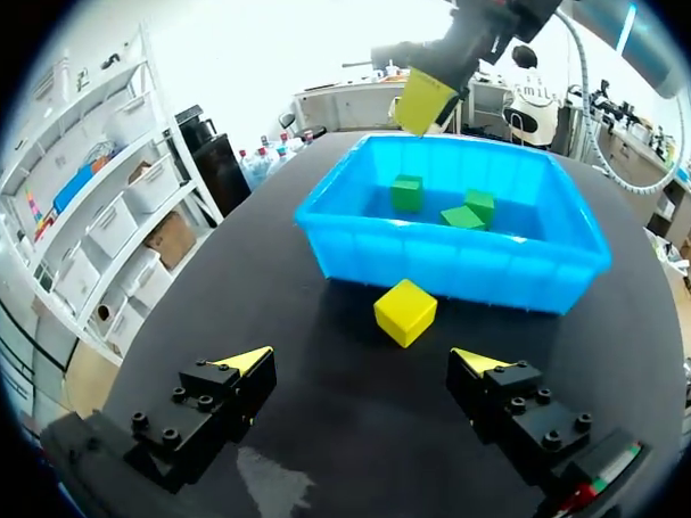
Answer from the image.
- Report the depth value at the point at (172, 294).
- 25.0 cm.
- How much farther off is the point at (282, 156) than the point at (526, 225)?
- 120.9 cm.
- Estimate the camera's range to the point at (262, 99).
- 189.2 cm.
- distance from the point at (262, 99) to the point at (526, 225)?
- 251.2 cm.
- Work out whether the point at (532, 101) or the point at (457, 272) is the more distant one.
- The point at (532, 101).
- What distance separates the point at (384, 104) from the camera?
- 232.7 cm.
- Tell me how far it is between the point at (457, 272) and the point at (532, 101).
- 171.5 cm.
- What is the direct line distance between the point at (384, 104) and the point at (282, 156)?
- 167.6 cm.
